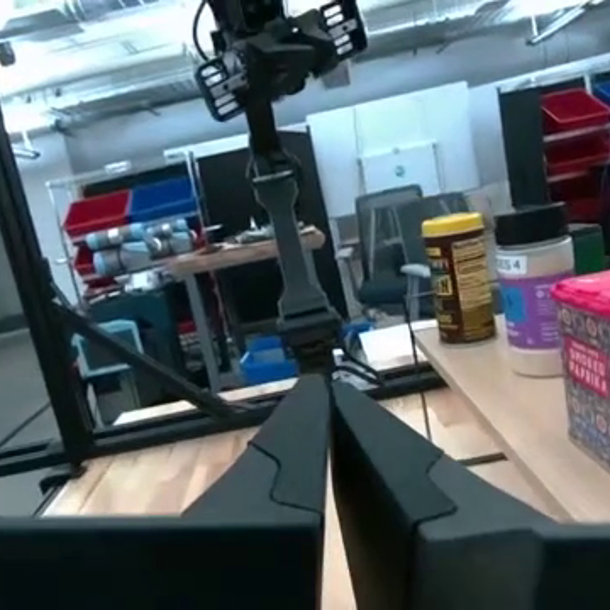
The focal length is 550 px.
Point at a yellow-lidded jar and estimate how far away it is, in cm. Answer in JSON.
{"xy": [453, 234], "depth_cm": 44.2}
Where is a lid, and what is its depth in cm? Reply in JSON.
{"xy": [532, 226], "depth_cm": 34.4}
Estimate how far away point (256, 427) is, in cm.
78.4
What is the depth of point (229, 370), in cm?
360.2
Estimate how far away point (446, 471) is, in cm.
6.9
